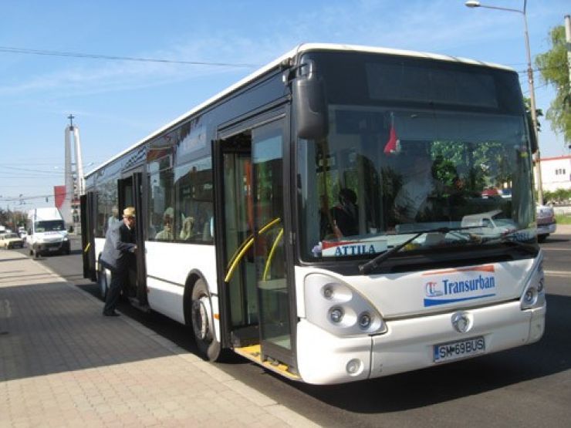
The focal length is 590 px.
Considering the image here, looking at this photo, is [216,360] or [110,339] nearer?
[216,360]

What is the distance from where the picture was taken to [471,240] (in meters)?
4.85

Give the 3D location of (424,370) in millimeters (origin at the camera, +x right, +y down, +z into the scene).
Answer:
(1403, 1578, 5934)

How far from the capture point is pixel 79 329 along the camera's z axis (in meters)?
8.92

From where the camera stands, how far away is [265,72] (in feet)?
17.0

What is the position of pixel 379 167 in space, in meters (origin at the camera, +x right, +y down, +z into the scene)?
(0.74, -0.36, 4.62)

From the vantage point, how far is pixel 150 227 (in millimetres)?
8820

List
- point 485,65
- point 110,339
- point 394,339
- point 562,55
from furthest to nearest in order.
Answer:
point 562,55
point 110,339
point 485,65
point 394,339

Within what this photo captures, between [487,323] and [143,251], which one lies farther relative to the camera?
[143,251]

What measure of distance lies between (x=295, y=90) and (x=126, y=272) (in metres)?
6.86

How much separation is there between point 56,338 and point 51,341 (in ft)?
0.67

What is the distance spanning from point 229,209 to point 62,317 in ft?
18.6

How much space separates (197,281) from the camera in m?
6.90

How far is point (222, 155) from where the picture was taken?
6.12m

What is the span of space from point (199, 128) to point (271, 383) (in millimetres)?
2966

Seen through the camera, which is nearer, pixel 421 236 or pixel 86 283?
pixel 421 236

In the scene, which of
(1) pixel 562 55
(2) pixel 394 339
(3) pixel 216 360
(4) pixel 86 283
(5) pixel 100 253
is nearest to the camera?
(2) pixel 394 339

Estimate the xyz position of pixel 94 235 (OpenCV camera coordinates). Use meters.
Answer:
(-4.38, 0.50, 13.52)

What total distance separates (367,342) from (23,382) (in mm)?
3707

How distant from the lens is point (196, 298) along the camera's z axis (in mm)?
6895

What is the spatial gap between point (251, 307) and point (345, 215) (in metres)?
2.04

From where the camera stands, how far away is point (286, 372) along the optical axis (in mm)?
4797

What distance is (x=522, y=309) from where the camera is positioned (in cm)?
502
